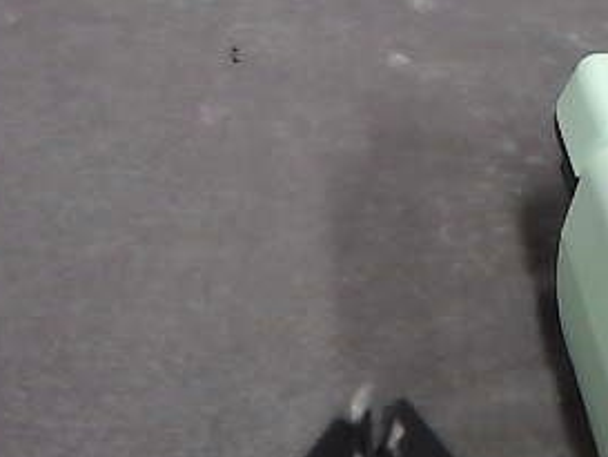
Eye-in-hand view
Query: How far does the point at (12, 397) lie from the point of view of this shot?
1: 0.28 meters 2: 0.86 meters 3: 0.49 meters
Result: 1: 0.28 meters
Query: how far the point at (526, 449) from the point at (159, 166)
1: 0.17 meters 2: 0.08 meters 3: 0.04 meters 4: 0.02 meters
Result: 1: 0.17 meters
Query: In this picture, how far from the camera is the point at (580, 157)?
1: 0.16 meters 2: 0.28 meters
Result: 2: 0.28 meters
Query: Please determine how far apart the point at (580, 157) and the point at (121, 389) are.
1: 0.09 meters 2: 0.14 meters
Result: 2: 0.14 meters
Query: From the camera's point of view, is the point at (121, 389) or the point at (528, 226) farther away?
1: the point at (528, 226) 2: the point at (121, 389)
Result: 1: the point at (528, 226)
